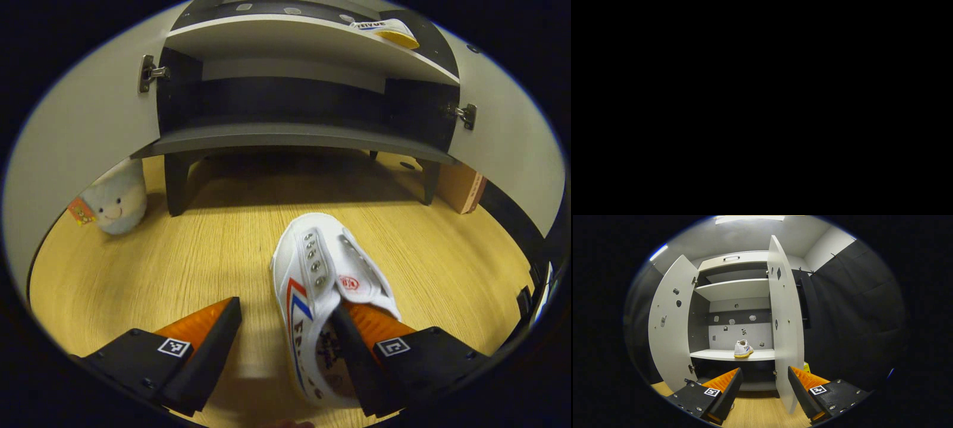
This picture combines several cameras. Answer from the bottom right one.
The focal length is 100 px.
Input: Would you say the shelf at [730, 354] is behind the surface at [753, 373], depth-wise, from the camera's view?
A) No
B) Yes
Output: A)
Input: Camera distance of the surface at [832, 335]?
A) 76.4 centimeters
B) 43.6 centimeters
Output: A)
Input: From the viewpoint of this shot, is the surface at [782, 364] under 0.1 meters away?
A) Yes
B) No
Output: B)
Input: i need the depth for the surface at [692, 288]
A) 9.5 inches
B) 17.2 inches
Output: B)
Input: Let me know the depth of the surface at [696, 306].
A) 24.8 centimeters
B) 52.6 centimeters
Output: B)
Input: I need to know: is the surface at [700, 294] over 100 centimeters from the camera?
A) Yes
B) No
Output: B)
